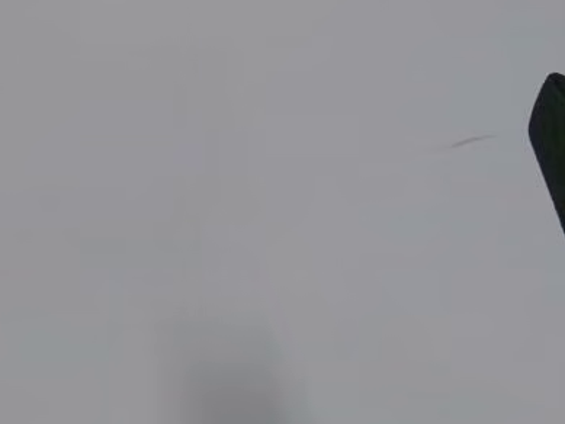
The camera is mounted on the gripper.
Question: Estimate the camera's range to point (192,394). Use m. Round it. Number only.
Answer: 0.21

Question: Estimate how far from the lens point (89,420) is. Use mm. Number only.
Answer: 200

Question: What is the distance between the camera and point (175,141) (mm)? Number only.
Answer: 263

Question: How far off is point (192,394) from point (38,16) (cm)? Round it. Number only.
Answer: 14

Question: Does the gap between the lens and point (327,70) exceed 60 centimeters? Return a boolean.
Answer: False

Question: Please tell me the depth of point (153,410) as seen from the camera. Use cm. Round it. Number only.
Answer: 21

